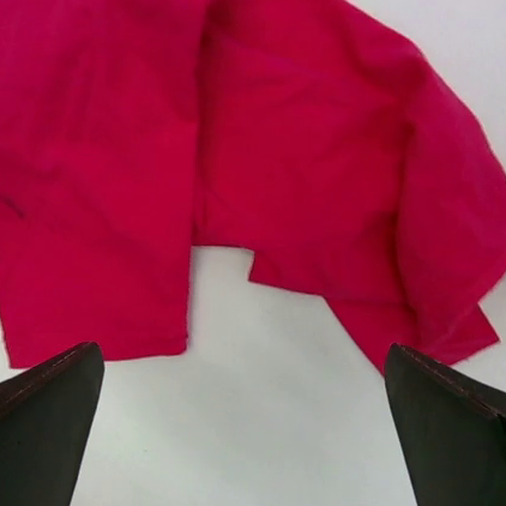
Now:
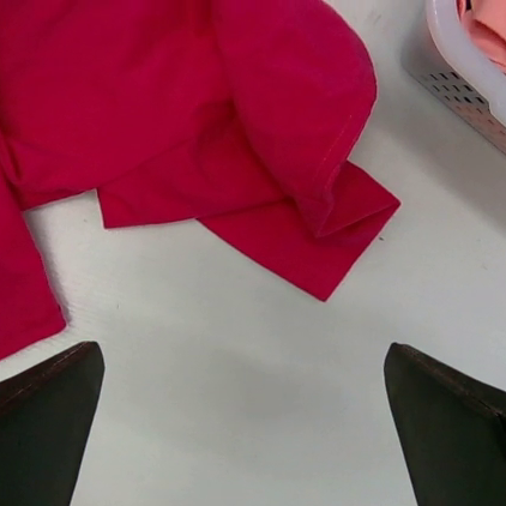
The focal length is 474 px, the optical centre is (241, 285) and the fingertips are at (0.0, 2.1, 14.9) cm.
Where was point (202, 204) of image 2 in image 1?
[334, 287]
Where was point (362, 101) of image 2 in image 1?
out of view
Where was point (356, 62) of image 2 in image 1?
out of view
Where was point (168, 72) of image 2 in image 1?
[351, 176]
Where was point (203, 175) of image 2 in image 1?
[345, 265]
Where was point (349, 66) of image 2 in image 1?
out of view
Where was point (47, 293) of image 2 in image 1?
[182, 318]
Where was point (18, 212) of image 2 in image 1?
[189, 246]
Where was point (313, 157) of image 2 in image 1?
[452, 292]
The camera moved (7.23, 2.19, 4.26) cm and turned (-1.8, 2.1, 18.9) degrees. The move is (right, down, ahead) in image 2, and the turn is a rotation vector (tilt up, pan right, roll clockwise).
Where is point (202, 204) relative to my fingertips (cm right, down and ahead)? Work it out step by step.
Same point in image 1: (334, 287)
Lens distortion: small
With the camera's turn undone = (334, 287) rotated by (1.8, -2.1, -18.9) degrees = (310, 245)
Parallax in x = 310 - 202 = 108 px
Pixels from centre = 310 - 241 = 69 px
Depth = (focal length · move right - pixels from centre · move ahead) / parallax = (474 · 7.23 - 69 · 4.26) / 108 = (3427.02 - 293.94) / 108 = 3133.08 / 108 = 29.0 cm
Right of the camera = (x - centre x) · depth / focal length = (202 - 241) · 29.0 / 474 = -2.4 cm
Down from the camera = (y - centre y) · depth / focal length = (204 - 285) · 29.0 / 474 = -5.0 cm
From the fingertips = (right, down, depth) - fingertips = (-2.4, -5.0, 29.0) - (0.0, 2.1, 14.9) = (-2.4, -7.1, 14.1) cm
Between the fingers? no
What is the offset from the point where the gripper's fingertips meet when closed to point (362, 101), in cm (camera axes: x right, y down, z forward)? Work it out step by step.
Same point in image 1: out of view, so can't triangulate
Depth ≈ 24.5 cm
Right of the camera = (x - centre x) · depth / focal length = (362 - 241) · 24.5 / 474 = 6.3 cm
Down from the camera = (y - centre y) · depth / focal length = (101 - 285) · 24.5 / 474 = -9.5 cm
From the fingertips = (right, down, depth) - fingertips = (6.3, -9.5, 24.5) - (0.0, 2.1, 14.9) = (6.3, -11.6, 9.6) cm
Between the fingers? no
